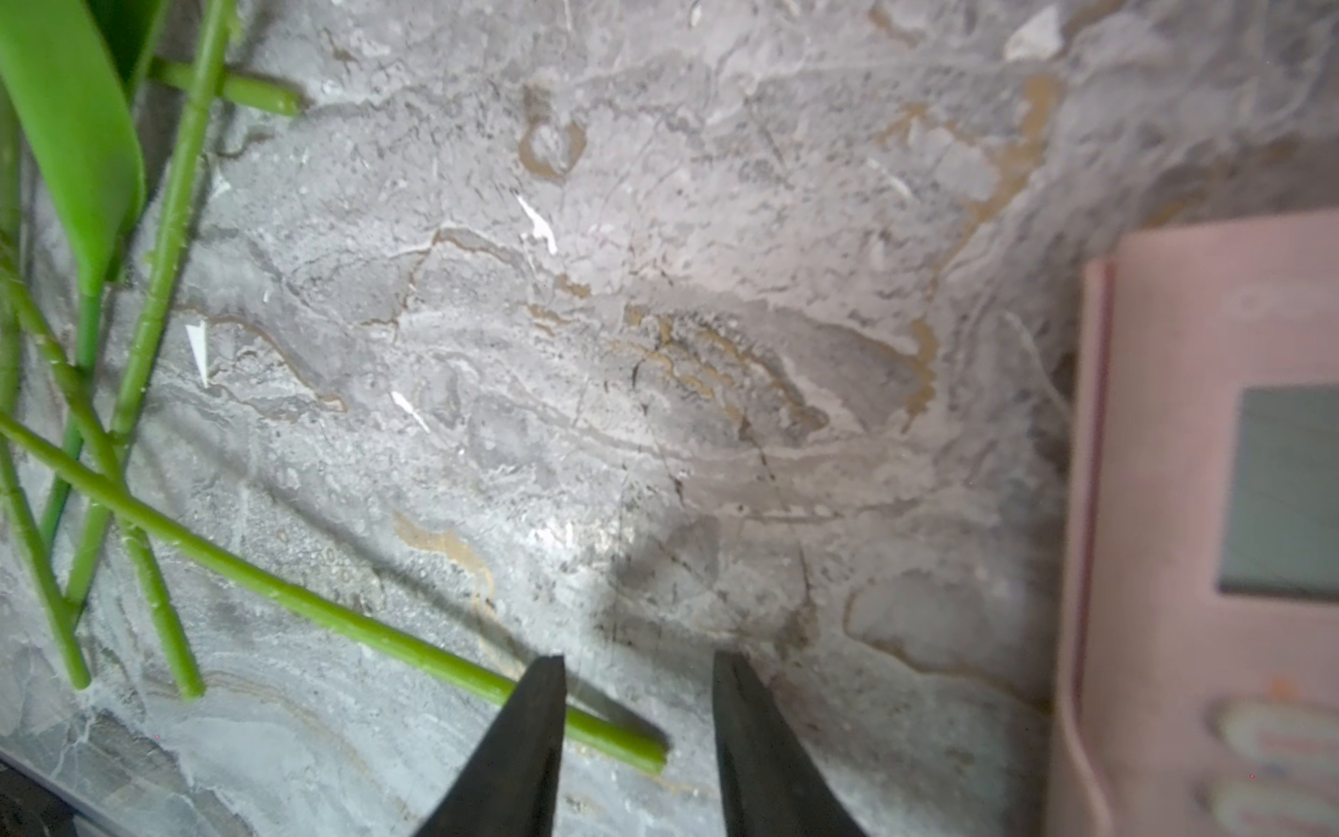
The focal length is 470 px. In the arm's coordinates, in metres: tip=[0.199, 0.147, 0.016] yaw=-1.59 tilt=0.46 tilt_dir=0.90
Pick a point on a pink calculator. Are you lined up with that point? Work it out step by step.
Pink calculator: at (1197, 672)
Spot straight below the gripper: (661, 649)
Error right in the image ≈ 0.074 m
Error up in the image ≈ 0.027 m, ignoring height (the point only appears below the landing spot because of the viewpoint)
Image right, in the arm's axes = (cos(yaw), sin(yaw)) = (cos(-1.59), sin(-1.59)) = (-0.019, -1.000)
Image up, in the arm's axes = (-sin(yaw), cos(yaw)) = (1.000, -0.019)
Move = error right · image right + error up · image up = 0.074 · (-0.019, -1.000) + 0.027 · (1.000, -0.019) = (0.026, -0.075) m
Target = tip + move = (0.199, 0.147) + (0.026, -0.075) = (0.225, 0.072) m
Length of the move = √(0.026² + (-0.075)²) = 0.079 m
Lined up (within 0.02 m)? 0.079 ≥ 0.02, so no
